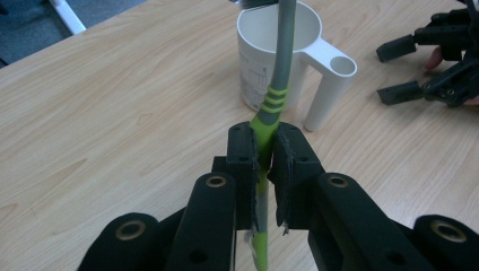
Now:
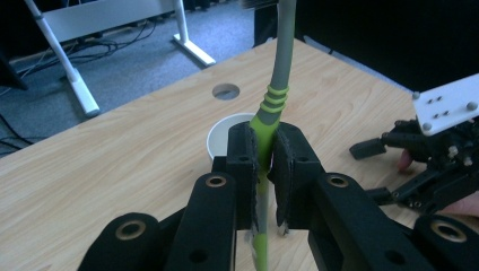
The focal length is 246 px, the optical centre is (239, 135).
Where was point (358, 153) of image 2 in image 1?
[386, 53]
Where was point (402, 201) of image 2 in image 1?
[433, 93]
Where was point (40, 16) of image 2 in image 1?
out of view
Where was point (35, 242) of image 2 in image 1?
[66, 140]
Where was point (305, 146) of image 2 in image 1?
on the gripper
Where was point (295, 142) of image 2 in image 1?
on the gripper
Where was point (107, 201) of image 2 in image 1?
[130, 103]
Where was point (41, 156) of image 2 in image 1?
[50, 62]
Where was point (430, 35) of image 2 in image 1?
out of view
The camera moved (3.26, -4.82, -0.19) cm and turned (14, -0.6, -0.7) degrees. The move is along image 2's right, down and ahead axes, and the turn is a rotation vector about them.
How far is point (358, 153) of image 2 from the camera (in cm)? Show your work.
Match in image 1: (386, 53)
Lens distortion: small
With the camera's turn undone = (386, 53) rotated by (-14, 0.6, 0.7) degrees = (383, 117)
Shift in y = 117 - 153 = -36 px
Pixels from centre = 117 - 135 = -18 px
Depth = (focal length * move down - pixels from centre * move ahead) / shift = (246 * (-4.82) - (-18) * (-0.19)) / (-36) = (-1185.72 - 3.42) / (-36) = -1189.14 / (-36) = 33.0 cm
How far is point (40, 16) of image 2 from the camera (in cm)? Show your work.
Match in image 1: out of view, so can't triangulate
Depth ~ 117.2 cm
